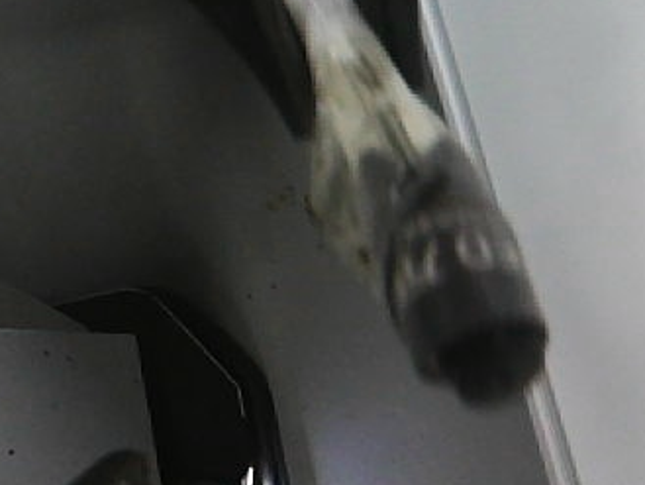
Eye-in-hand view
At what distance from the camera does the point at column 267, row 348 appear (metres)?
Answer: about 1.141 m
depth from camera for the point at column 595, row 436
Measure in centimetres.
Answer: about 38.6 cm
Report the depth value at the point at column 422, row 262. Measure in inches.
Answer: about 5.4 in
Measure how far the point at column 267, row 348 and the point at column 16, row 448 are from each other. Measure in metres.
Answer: about 0.449 m
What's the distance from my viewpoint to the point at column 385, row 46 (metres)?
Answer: about 0.190 m
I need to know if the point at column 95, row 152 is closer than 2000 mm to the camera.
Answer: yes
